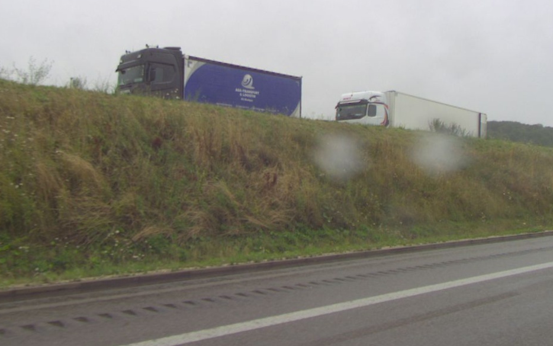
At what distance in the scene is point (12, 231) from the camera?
10.7 meters

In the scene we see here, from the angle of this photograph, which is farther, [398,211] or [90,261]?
[398,211]

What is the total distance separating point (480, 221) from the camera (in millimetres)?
23167

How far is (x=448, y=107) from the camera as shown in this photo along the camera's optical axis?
4399 cm

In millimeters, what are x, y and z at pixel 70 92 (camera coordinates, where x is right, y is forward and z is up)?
(-5418, 15062, 2033)

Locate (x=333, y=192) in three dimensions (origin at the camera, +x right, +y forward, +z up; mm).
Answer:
(1729, 18495, -600)

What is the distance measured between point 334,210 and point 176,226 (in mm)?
6012

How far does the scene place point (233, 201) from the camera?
14.4m

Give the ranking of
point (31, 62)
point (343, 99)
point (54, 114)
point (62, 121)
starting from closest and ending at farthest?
point (62, 121), point (54, 114), point (31, 62), point (343, 99)

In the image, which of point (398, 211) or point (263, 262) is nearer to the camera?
point (263, 262)

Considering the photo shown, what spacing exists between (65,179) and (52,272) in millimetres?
2107

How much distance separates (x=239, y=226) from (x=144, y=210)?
8.94ft

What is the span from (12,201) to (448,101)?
37787 millimetres

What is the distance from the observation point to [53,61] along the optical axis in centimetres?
1686

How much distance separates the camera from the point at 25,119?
1384 centimetres

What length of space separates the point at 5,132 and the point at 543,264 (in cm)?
1091

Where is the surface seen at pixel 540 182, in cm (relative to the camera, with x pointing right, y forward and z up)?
(1278, 2996, -48)

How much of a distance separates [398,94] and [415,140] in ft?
41.0

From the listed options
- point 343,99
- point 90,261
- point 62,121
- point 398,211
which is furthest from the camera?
point 343,99

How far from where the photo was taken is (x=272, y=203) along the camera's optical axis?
53.3 feet

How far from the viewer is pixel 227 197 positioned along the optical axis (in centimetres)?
1438

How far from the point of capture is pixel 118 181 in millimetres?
13181

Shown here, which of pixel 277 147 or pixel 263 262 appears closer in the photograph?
pixel 263 262
